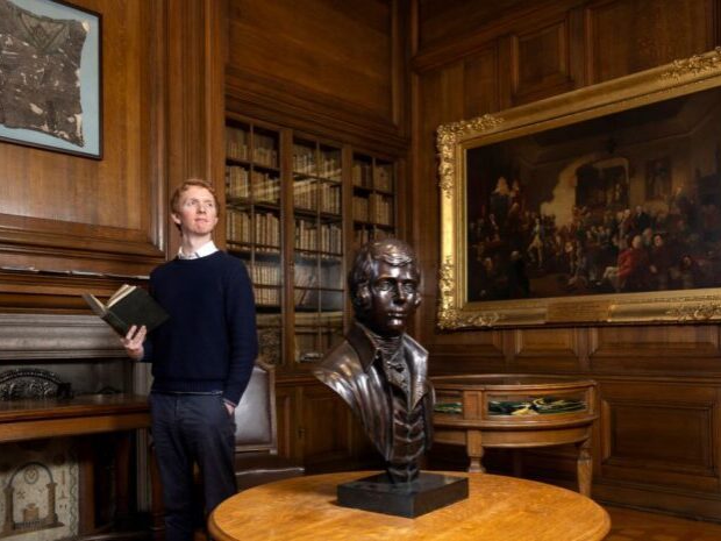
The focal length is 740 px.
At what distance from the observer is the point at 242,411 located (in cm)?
409

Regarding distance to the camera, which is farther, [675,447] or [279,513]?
[675,447]

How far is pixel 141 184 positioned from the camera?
4489 mm

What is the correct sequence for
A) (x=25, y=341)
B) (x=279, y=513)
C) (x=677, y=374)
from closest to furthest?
(x=279, y=513)
(x=25, y=341)
(x=677, y=374)

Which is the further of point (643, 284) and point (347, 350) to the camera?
point (643, 284)

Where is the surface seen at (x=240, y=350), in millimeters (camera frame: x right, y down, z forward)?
(-450, 300, 2784)

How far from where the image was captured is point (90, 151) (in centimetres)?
428

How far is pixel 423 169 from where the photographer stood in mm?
6544

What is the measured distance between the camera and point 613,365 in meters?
5.10

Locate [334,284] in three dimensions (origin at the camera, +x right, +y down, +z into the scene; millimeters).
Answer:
(-211, 113, 6005)

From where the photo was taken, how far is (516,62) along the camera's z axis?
19.2 ft

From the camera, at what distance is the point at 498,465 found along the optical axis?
5.57 m

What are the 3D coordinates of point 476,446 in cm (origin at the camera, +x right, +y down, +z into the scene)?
(59, 90, 379)

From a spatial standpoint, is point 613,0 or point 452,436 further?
point 613,0

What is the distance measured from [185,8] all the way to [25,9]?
3.39 ft

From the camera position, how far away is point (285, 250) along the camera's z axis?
221 inches

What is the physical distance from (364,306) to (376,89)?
4.85 metres

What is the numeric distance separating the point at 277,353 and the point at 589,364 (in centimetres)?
225

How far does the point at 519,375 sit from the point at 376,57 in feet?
10.1

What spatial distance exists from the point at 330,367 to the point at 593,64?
4243mm

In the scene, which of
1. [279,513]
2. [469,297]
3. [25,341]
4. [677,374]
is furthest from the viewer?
[469,297]

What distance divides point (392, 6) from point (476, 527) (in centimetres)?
576

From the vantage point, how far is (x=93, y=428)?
3.49 metres
